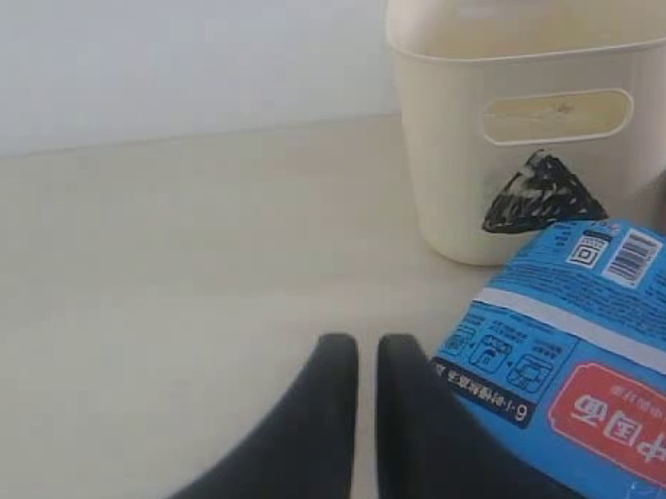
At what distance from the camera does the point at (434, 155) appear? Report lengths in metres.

0.405

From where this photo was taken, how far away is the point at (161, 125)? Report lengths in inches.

27.6

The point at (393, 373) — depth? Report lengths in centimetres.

10.1

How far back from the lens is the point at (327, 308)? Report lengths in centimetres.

44.2

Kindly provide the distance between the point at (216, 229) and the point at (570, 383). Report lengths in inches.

12.9

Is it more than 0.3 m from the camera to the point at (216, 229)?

Yes.

